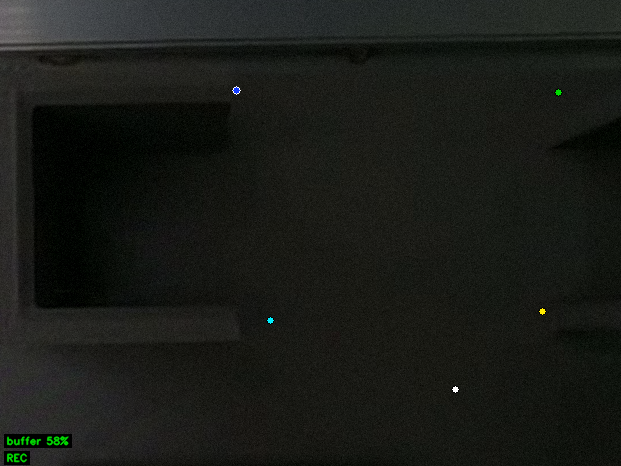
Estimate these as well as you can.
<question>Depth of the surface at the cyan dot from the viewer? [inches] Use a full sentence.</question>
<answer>The distance between the lens and the surface at the cyan dot is 6.4 in.</answer>
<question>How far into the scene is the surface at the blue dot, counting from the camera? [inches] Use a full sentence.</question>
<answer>The scene depth at the surface at the blue dot is 6.5 in.</answer>
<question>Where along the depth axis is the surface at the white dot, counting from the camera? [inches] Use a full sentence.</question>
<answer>From where the picture was taken, the surface at the white dot is about 6.6 in away.</answer>
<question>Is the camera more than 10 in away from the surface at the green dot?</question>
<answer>No.</answer>
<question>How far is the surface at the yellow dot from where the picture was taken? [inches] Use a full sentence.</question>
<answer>The surface at the yellow dot lies at roughly 6.7 in from the camera.</answer>
